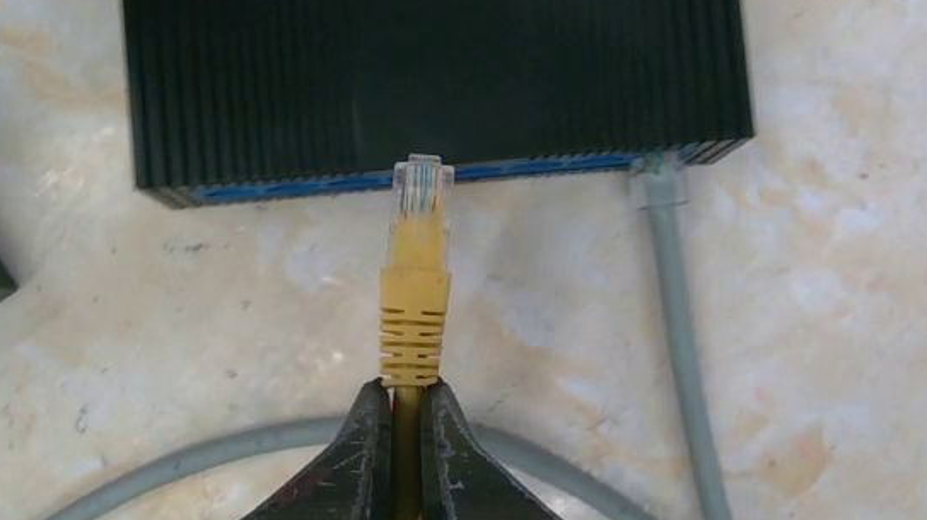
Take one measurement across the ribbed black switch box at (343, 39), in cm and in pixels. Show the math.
Physical size ≈ 13.7 cm
Opposite edges: (126, 56), (739, 10)
Size in pixels = √((739 - 126)² + (56 - 10)²) = 615 px
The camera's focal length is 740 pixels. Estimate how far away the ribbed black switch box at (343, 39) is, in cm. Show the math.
Depth = focal length × physical size / size in pixels = 740 × 13.7 / 615 = 16.5 cm
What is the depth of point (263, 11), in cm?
16.4
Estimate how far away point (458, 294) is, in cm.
19.0
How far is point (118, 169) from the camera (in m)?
0.189
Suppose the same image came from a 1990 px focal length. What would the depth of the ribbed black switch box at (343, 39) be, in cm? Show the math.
Depth = focal length × physical size / size in pixels = 1990 × 13.7 / 615 = 44.3 cm
